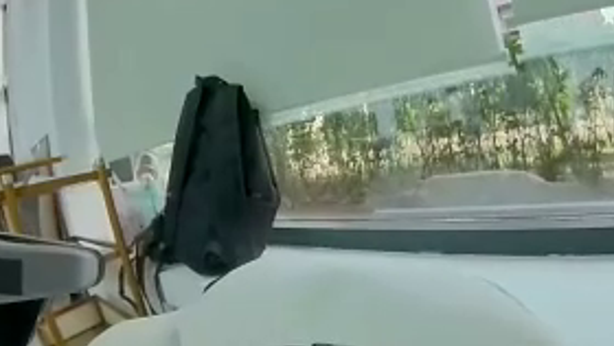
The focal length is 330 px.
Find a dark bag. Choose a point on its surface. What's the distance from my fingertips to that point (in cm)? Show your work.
Where the fingertips would meet: at (297, 333), depth ≈ 10.7 cm
Dark bag: at (220, 198), depth ≈ 73.6 cm
Ahead = object depth - fingertip depth = 73.6 - 10.7 = 62.9 cm
Right of the fingertips ≈ -21.6 cm
Down from the fingertips ≈ -0.8 cm
Straight-line distance = sqrt(ahead^2 + right^2 + down^2) = sqrt(62.9^2 + (-21.6)^2 + (-0.8)^2) = 66.5 cm
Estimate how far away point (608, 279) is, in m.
0.40
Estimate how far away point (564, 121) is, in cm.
56.6
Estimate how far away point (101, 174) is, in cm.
75.8
